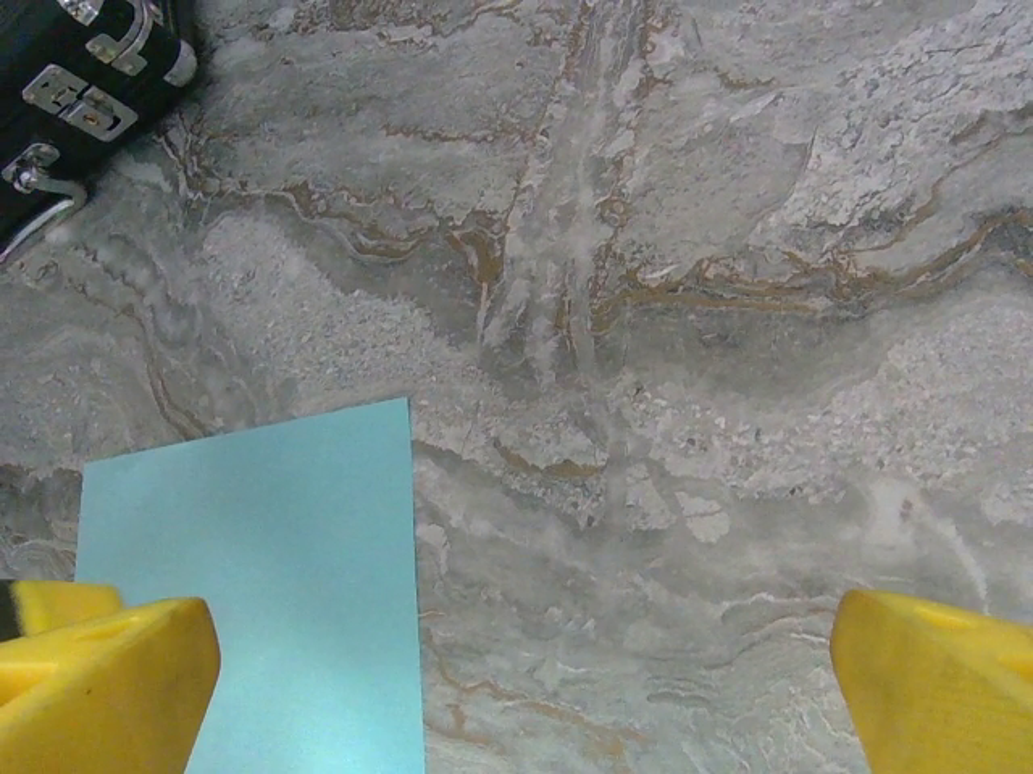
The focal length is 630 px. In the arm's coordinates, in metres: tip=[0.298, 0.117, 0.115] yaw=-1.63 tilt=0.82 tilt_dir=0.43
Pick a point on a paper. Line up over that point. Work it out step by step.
Paper: pixel (281, 523)
Spot straight below the gripper: (681, 588)
Gap right in the picture ≈ -0.155 m
Gap up in the picture ≈ 0.025 m
Picture right, in the arm's axes = (cos(yaw), sin(yaw)) = (cos(-1.63), sin(-1.63)) = (-0.059, -0.998)
Picture up, in the arm's axes = (-sin(yaw), cos(yaw)) = (0.998, -0.059)
Move = gap right · picture right + gap up · picture up = -0.155 · (-0.059, -0.998) + 0.025 · (0.998, -0.059) = (0.034, 0.153) m
New position = tip + move = (0.298, 0.117) + (0.034, 0.153) = (0.332, 0.270) m
Distance to move = √(0.034² + 0.153²) = 0.157 m
Lined up to begin with (within 0.02 m)? 0.157 ≥ 0.02, so no
